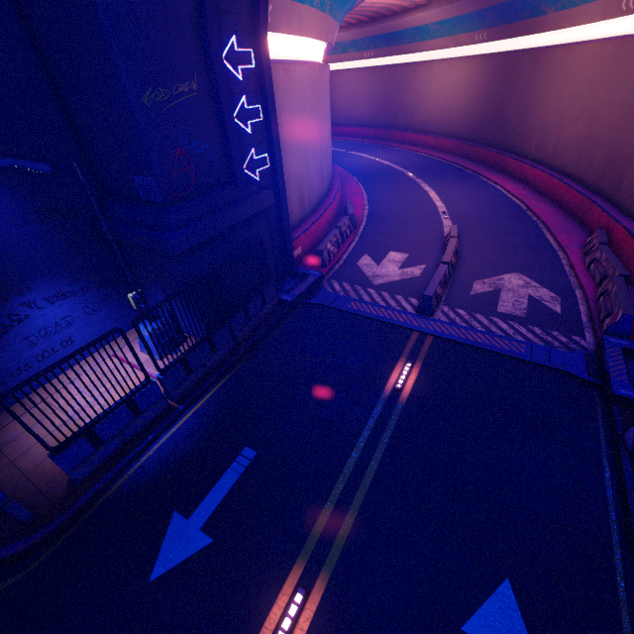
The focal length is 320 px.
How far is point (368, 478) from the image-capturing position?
7.06 meters

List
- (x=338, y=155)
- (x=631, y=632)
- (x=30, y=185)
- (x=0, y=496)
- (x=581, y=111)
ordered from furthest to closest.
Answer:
(x=338, y=155) > (x=581, y=111) > (x=30, y=185) > (x=0, y=496) > (x=631, y=632)

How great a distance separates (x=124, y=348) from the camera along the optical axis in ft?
35.9

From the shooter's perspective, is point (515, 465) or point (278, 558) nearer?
point (278, 558)

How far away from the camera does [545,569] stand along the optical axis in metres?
5.61

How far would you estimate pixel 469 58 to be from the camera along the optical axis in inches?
1095

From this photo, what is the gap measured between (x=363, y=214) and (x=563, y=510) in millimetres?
17170

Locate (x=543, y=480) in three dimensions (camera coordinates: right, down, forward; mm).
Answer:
(4839, 3505, 6777)

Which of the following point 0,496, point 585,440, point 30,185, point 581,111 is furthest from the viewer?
point 581,111

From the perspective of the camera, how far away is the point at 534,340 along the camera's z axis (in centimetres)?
1020

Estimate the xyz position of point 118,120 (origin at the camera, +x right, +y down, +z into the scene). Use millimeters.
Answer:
(-4824, -4776, 7699)

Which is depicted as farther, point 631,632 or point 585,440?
point 585,440

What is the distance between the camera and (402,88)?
36219 mm

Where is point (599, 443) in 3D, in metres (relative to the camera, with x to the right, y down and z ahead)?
(6.56, 2.93, 7.35)

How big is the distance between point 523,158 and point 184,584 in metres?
29.7

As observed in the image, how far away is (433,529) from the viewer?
6203 millimetres

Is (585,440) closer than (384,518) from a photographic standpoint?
No

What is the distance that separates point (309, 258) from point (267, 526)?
11637 mm

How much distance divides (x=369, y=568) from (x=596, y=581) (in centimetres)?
386

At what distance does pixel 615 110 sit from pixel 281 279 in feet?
59.7

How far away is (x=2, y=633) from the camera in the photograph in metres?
5.41

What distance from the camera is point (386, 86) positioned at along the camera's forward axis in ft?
124

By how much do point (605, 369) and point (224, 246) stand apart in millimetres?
11465
